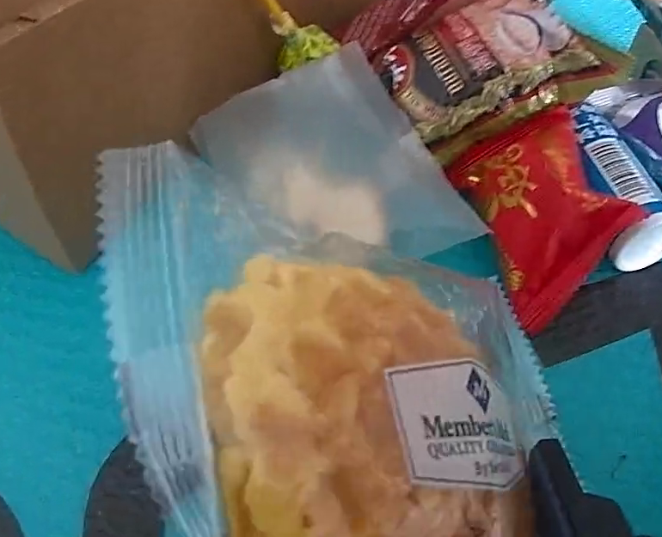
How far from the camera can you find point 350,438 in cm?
8.5

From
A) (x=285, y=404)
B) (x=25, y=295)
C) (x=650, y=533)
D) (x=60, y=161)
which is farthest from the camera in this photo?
(x=25, y=295)

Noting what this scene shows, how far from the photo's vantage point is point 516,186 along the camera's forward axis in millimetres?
153

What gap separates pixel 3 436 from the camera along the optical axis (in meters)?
0.135

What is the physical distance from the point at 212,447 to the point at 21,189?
109mm

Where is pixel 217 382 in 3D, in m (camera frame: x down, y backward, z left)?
(0.020, -0.093, 0.021)

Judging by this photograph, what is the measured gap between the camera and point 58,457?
132mm

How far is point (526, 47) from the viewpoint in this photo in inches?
6.25

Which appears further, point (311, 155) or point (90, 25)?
point (311, 155)

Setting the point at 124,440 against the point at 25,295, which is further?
the point at 25,295

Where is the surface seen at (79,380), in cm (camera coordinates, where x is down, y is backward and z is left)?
(3.2, -14.7, 7.9)

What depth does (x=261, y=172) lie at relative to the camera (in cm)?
17.0

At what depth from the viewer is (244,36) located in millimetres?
187

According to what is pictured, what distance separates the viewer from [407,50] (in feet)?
0.589

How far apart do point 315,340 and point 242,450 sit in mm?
24

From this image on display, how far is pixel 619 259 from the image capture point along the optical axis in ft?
0.513

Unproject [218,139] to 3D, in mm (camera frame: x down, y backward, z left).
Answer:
(-43, -173, 39)

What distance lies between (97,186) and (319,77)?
0.272 feet

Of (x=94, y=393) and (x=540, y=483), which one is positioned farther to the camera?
(x=94, y=393)

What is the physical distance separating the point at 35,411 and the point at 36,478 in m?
0.021

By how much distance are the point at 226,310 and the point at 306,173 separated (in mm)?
80

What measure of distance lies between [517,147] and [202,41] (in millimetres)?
112

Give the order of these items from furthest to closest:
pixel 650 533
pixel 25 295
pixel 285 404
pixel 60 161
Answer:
pixel 25 295 > pixel 60 161 > pixel 650 533 > pixel 285 404
